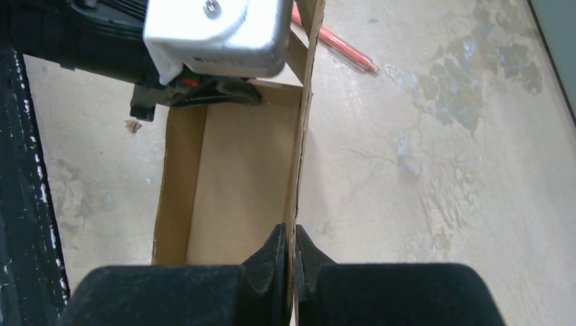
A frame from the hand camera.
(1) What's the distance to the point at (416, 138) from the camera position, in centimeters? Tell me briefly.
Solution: Seen from the camera, the point at (416, 138) lies at a depth of 31 centimeters.
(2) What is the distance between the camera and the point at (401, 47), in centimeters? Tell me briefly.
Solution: Seen from the camera, the point at (401, 47) lies at a depth of 32 centimeters.
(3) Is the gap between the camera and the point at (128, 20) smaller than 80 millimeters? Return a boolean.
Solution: False
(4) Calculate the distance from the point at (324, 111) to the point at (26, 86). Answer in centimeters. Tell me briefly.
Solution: From the point at (324, 111) to the point at (26, 86) it is 31 centimeters.
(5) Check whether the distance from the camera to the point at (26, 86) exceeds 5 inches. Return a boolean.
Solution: True
